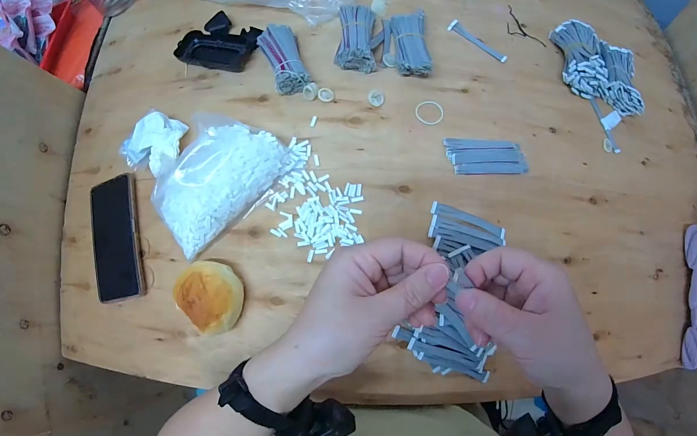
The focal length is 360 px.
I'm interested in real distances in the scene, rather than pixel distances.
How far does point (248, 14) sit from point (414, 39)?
0.782 ft

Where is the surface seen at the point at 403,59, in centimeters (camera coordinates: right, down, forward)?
(7.0, -19.0, 39.6)

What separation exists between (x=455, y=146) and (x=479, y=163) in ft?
0.110

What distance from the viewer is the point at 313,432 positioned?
0.232 m

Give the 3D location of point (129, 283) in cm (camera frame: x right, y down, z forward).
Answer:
(-26.6, 7.7, 37.0)

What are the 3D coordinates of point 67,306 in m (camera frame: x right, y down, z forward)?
(-0.408, 0.123, 0.388)

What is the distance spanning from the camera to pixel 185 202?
35.7 centimetres

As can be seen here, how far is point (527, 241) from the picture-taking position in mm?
374

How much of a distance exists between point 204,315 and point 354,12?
1.316ft

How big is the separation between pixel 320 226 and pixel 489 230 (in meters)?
0.188

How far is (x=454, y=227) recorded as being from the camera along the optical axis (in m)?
0.375

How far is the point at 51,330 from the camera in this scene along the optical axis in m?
0.366

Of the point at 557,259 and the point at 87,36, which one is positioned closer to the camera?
the point at 557,259

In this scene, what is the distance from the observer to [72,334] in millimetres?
382

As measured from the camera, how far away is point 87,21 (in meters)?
0.457

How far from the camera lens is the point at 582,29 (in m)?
0.375

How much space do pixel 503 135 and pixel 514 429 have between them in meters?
0.320

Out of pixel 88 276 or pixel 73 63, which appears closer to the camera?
pixel 88 276

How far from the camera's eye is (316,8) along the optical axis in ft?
1.430

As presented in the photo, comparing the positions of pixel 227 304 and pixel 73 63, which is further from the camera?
pixel 73 63

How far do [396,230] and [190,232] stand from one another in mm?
223
